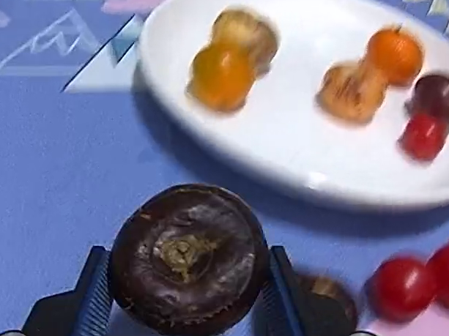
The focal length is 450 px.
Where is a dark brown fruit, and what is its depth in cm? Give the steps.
Location: (190, 259)
Opposite edges: (124, 224), (256, 296)
Apparent size = sqrt((256 - 124)**2 + (296 - 224)**2) = 150 px
Physical size ~ 3.8 cm
Depth = focal length * physical size / apparent size = 450 * 3.8 / 150 = 11.4 cm
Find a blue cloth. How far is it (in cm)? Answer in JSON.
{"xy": [7, 130], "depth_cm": 25.9}
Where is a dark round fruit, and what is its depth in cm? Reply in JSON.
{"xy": [439, 94], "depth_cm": 26.1}
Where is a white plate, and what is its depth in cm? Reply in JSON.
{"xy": [284, 140], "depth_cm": 26.0}
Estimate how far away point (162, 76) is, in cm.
25.7
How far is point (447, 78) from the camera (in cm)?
26.4
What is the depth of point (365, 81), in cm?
25.9
